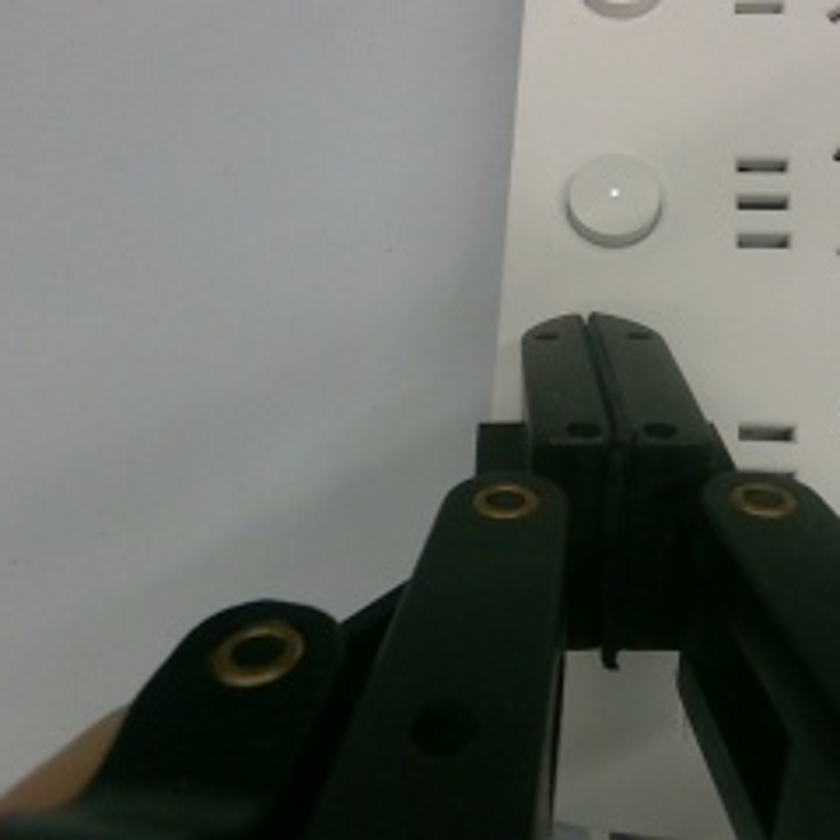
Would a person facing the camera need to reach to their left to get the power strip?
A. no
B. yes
B.
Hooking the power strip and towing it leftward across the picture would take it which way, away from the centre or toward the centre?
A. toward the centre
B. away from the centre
A.
